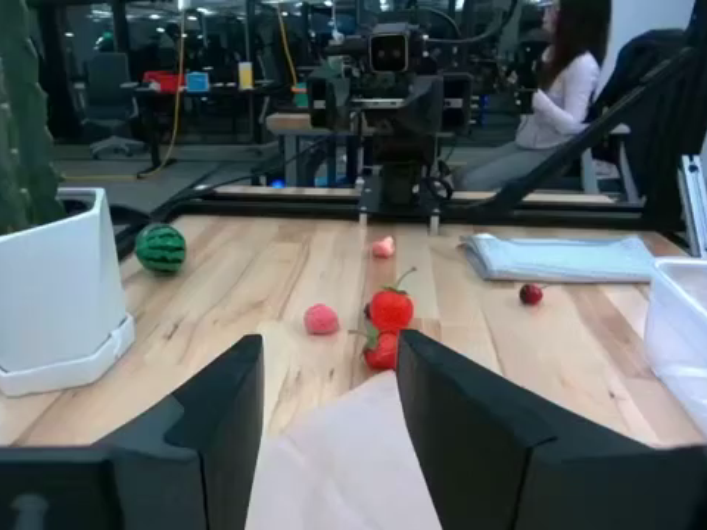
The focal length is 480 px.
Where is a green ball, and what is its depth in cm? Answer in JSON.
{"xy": [158, 243], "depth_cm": 57.2}
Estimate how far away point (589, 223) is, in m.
0.69
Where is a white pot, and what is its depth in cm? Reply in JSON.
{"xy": [28, 281], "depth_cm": 34.4}
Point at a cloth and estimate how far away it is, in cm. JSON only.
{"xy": [522, 259], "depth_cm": 55.6}
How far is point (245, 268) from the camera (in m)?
0.60
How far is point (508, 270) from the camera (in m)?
0.54
